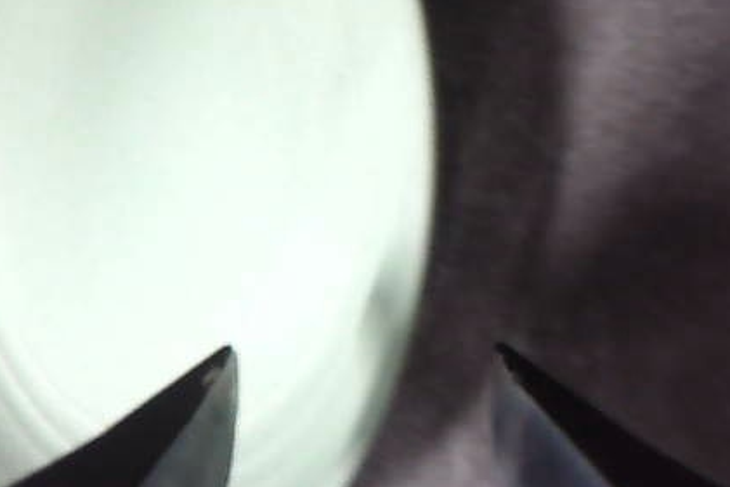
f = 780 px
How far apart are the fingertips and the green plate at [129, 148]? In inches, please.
Approximately 3.7in.
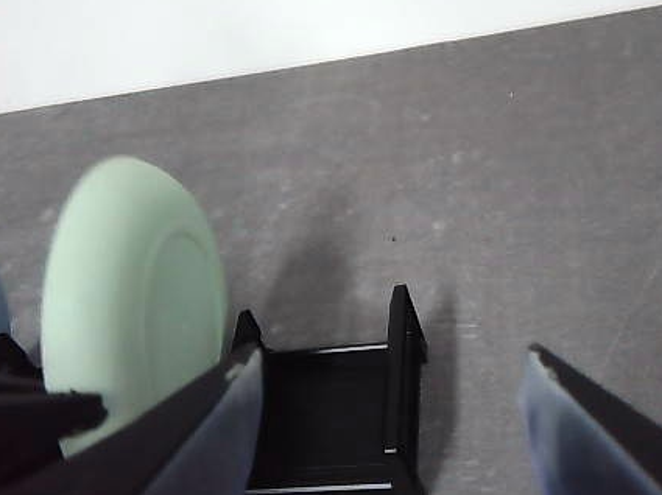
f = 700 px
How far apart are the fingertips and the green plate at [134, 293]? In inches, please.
Approximately 9.6in.
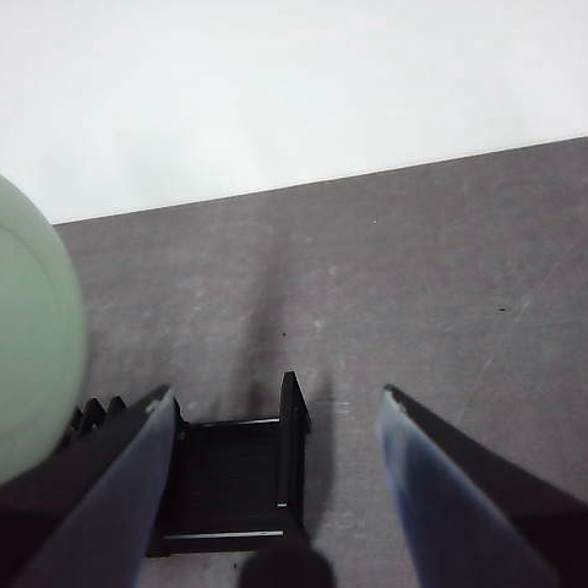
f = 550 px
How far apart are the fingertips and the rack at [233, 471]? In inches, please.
Approximately 15.3in.
